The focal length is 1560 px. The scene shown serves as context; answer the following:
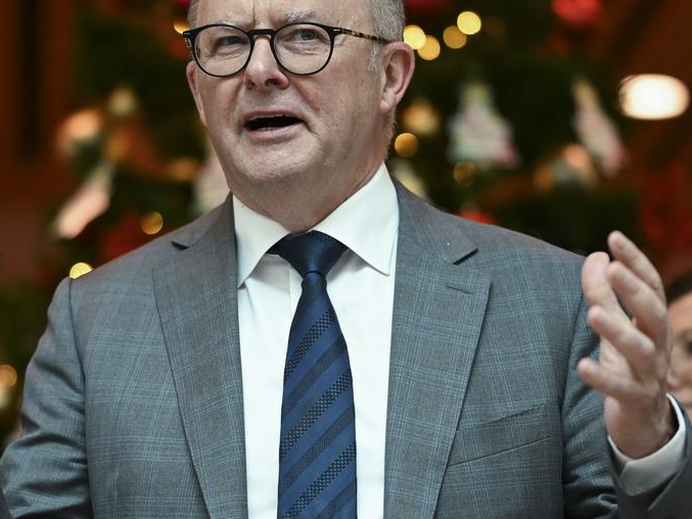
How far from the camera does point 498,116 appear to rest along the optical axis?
3.90m

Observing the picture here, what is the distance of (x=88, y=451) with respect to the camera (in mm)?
1837

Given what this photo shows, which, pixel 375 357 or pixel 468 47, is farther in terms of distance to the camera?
pixel 468 47

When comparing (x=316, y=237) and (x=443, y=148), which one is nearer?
(x=316, y=237)

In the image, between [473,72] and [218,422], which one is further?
[473,72]

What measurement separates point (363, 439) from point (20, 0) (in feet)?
22.0

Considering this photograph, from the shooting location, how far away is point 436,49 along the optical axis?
3.88 metres

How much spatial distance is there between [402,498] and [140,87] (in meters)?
2.39

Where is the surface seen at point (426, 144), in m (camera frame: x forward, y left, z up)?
(3.91, -0.20, 0.29)

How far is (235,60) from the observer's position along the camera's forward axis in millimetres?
1842

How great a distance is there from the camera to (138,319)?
1.93 meters

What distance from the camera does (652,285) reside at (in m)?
1.56

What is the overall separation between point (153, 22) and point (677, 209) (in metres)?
1.64

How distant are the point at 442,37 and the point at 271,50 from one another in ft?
7.08

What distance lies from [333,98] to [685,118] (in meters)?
7.81

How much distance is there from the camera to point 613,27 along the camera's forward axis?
27.2 ft

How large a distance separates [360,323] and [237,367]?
6.2 inches

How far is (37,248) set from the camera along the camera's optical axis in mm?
10013

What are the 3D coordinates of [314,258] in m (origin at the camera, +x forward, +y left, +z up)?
(1.90, 0.04, 0.00)

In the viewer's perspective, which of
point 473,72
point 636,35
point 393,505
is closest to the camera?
point 393,505

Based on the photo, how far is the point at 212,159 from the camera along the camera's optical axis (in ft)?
12.4

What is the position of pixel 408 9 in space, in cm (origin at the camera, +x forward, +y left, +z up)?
(365, -15, 58)

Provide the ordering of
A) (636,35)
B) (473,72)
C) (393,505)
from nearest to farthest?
(393,505), (473,72), (636,35)
